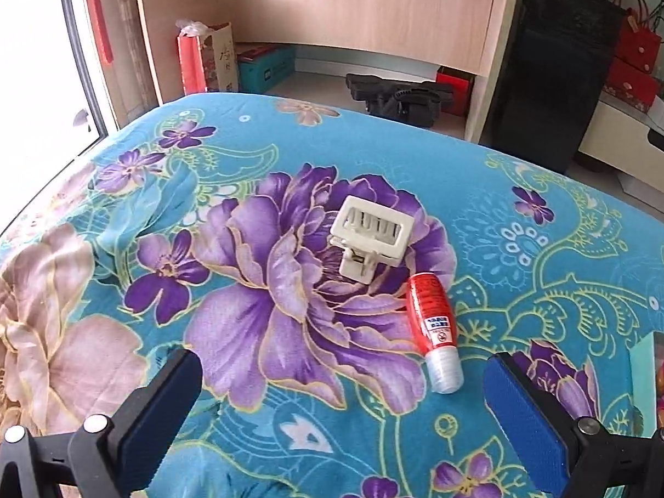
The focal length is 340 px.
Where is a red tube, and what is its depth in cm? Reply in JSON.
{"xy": [431, 318], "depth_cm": 18.6}
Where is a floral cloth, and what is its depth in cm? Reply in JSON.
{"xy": [114, 284], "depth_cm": 20.5}
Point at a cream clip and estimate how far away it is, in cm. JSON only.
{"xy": [370, 236], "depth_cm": 22.1}
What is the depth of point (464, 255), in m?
0.238
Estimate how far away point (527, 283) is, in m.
0.221
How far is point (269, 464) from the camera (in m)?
0.143
